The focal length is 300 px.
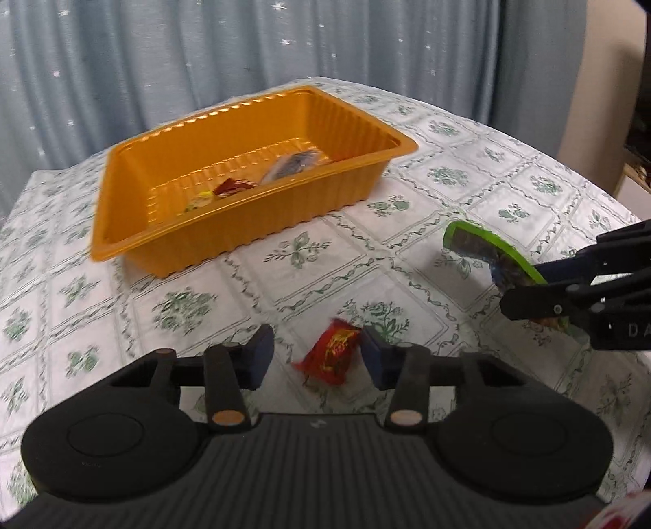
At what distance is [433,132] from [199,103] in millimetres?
522

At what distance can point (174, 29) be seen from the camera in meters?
0.46

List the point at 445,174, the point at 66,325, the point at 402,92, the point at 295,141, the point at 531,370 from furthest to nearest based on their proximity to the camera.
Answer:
the point at 402,92, the point at 295,141, the point at 445,174, the point at 66,325, the point at 531,370

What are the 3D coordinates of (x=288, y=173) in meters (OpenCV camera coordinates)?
(-0.026, -0.075, 0.267)

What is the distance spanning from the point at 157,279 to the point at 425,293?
0.701 ft

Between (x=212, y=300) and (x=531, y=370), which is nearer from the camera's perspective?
(x=531, y=370)

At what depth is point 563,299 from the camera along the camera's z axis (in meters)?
0.12

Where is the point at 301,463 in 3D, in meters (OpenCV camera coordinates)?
(-0.003, 0.038, 0.047)

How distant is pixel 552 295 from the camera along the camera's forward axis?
0.402 feet

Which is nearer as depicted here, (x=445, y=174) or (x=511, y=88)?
(x=445, y=174)

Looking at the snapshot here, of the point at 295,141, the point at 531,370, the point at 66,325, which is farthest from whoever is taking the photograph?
the point at 295,141

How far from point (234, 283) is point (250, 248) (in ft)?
0.13

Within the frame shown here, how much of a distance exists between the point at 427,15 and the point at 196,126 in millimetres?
1090

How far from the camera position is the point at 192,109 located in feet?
1.96

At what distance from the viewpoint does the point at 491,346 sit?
169mm

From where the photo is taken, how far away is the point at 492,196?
28.3 centimetres

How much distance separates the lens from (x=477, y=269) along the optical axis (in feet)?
0.71

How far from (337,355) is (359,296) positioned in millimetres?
56

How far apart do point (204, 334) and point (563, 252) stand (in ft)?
1.04

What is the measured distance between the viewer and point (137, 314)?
20.7 centimetres

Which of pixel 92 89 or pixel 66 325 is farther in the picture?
pixel 92 89

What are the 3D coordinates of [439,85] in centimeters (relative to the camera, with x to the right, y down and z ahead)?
(51.9, -73.2, 106.9)

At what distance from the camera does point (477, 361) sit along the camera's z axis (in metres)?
0.08
